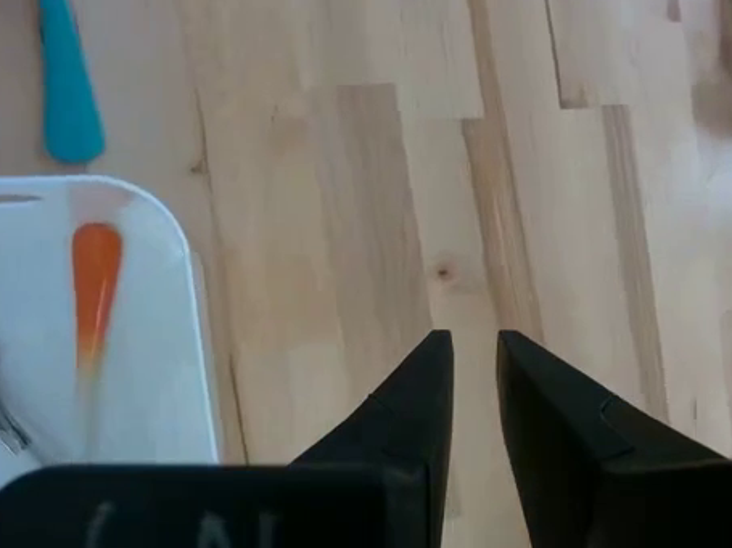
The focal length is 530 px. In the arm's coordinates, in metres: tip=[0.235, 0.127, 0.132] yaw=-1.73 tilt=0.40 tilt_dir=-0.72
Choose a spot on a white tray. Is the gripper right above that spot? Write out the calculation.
White tray: pixel (0, 220)
Spot straight below the gripper: (390, 300)
Error right in the image ≈ -0.153 m
Error up in the image ≈ 0.033 m
Image right, in the arm's axes = (cos(yaw), sin(yaw)) = (cos(-1.73), sin(-1.73)) = (-0.159, -0.987)
Image up, in the arm's axes = (-sin(yaw), cos(yaw)) = (0.987, -0.159)
Move = error right × image right + error up × image up = -0.153 × (-0.159, -0.987) + 0.033 × (0.987, -0.159) = (0.057, 0.146) m
Target = tip + move = (0.235, 0.127) + (0.057, 0.146) = (0.292, 0.273) m
Length of the move = √(0.057² + 0.146²) = 0.157 m
Lined up (within 0.02 m)? 0.157 ≥ 0.02, so no
